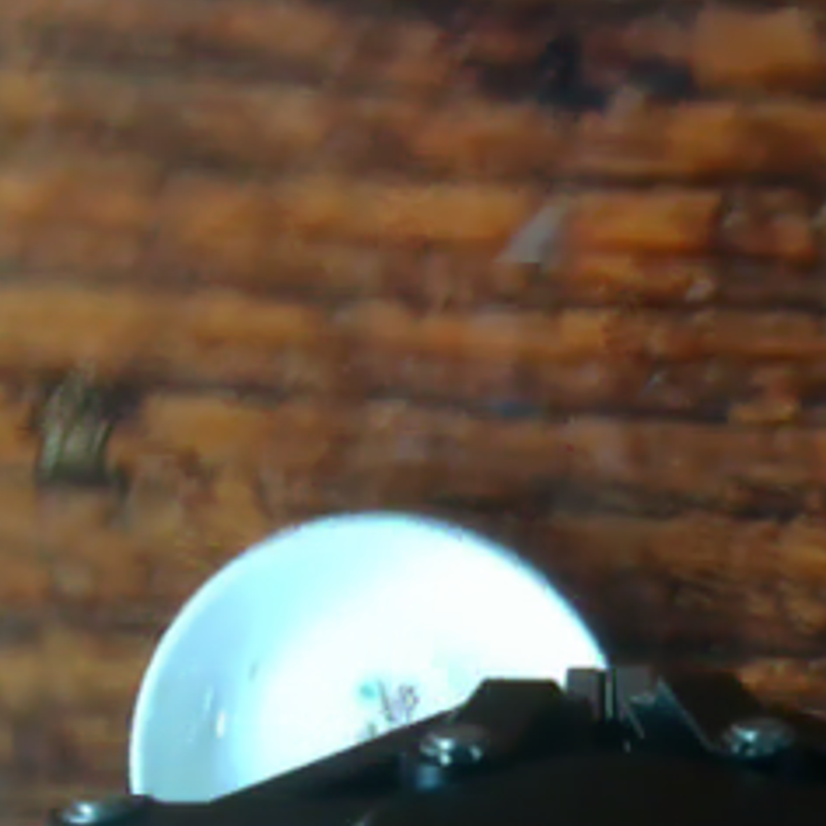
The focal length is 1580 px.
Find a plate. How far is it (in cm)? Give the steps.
Location: (337, 638)
Opposite edges: (139, 702), (530, 568)
Size in pixels = sqrt((530 - 139)^2 + (702 - 568)^2) = 413 px
True size: about 8.6 cm
Depth = focal length * true size / size in pixels = 1580 * 8.6 / 413 = 32.9 cm
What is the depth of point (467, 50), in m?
0.319
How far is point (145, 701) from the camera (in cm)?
32.4
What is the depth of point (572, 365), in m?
0.329
